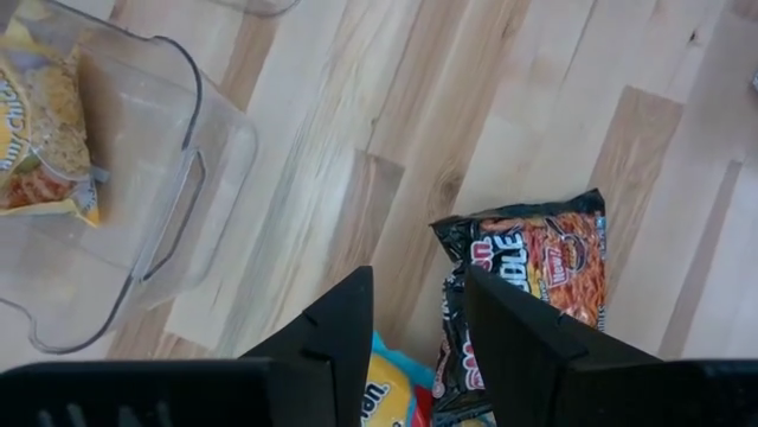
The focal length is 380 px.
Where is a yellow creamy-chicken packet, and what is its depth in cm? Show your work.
Pixel: (45, 177)
Opposite edges: (49, 49), (49, 214)
Size in the image = 214 - 49 = 165 px
True size: about 11.8 cm
Distance from the camera = focal length * true size / size in the image = 380 * 11.8 / 165 = 27.2 cm
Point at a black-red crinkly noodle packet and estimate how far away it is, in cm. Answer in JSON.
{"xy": [535, 243], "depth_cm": 24.7}
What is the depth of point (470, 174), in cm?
28.7
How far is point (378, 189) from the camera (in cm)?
29.0
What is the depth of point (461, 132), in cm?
28.8
